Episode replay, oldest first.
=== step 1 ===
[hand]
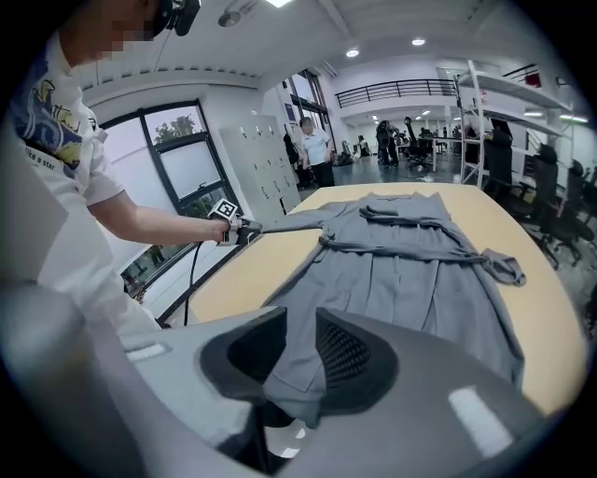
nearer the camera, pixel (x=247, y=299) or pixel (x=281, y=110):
Pixel (x=247, y=299)
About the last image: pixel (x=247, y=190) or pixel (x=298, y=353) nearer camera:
Pixel (x=298, y=353)
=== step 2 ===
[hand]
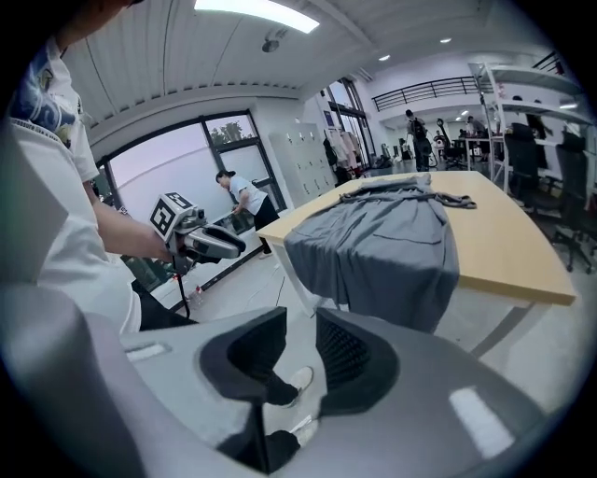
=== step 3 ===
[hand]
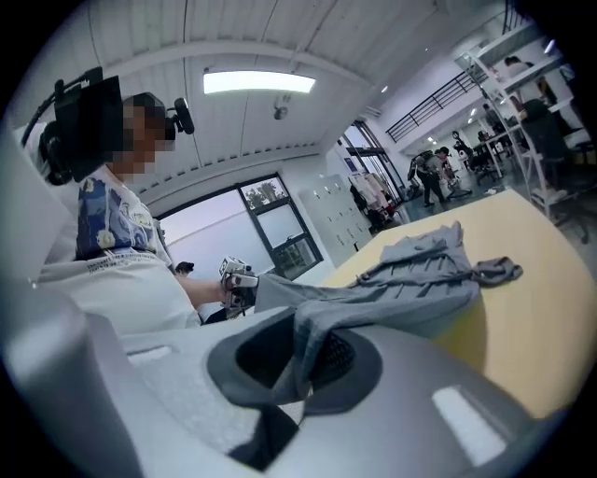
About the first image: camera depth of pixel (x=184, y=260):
1.72 m
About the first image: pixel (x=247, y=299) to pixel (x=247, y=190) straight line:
2.14 m
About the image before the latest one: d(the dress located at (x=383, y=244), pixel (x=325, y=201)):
0.55 m
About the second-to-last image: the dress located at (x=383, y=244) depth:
0.28 m
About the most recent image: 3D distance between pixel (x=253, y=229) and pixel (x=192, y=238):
1.14 m
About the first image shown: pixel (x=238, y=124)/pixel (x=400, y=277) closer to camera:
Pixel (x=400, y=277)
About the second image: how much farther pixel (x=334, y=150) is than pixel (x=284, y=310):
2.89 m
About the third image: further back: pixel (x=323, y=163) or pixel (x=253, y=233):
Pixel (x=323, y=163)
